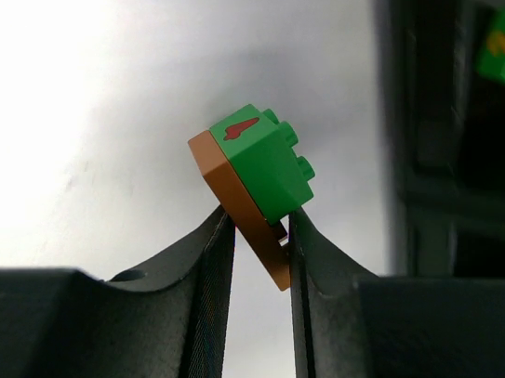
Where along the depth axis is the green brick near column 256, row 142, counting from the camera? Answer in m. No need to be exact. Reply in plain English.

Relative to the camera, the green brick near column 256, row 142 sits at a depth of 0.11 m.

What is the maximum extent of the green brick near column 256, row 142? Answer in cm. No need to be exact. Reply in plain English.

Physically, the green brick near column 256, row 142 is about 4 cm in length.

